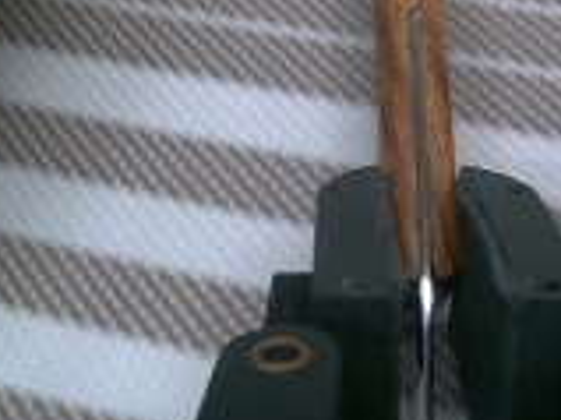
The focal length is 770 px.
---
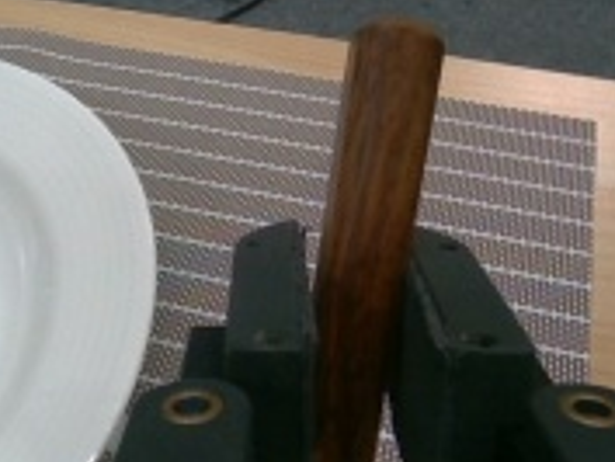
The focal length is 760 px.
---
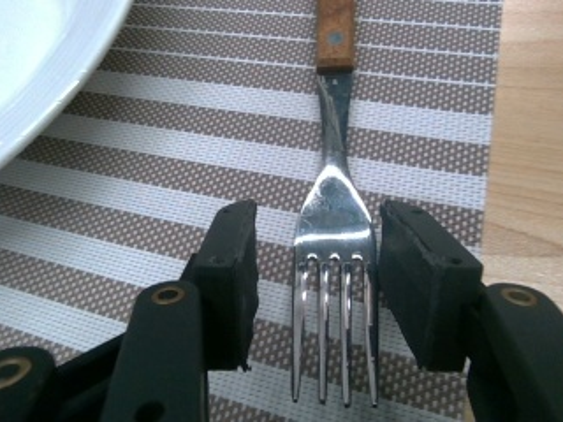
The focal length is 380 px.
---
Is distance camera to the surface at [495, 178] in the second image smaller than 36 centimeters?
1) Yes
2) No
1) Yes
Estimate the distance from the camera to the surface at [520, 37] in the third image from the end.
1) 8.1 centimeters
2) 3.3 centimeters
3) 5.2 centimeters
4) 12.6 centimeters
4) 12.6 centimeters
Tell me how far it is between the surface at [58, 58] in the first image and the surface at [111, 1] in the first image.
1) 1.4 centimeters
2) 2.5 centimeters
1) 1.4 centimeters
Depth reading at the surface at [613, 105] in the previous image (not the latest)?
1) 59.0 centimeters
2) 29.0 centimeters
2) 29.0 centimeters
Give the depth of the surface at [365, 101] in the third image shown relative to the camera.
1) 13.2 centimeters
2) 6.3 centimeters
1) 13.2 centimeters
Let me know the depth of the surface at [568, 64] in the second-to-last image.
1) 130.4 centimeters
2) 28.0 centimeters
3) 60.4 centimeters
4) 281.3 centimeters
1) 130.4 centimeters
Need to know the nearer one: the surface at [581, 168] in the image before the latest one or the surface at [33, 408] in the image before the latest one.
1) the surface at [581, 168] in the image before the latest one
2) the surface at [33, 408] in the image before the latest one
2) the surface at [33, 408] in the image before the latest one
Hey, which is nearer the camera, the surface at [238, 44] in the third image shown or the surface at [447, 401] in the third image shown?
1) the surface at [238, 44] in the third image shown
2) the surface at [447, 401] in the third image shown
2) the surface at [447, 401] in the third image shown
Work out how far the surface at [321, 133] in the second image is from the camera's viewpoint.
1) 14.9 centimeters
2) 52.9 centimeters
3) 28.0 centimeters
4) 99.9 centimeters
3) 28.0 centimeters
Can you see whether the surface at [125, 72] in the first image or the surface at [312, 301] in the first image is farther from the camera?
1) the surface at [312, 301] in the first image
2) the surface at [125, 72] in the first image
2) the surface at [125, 72] in the first image
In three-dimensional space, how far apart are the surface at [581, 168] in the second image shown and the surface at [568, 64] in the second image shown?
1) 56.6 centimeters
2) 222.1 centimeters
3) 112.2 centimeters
3) 112.2 centimeters
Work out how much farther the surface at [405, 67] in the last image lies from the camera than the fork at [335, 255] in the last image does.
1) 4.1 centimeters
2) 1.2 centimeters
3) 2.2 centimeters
1) 4.1 centimeters
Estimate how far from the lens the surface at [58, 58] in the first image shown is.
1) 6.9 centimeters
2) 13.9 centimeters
2) 13.9 centimeters
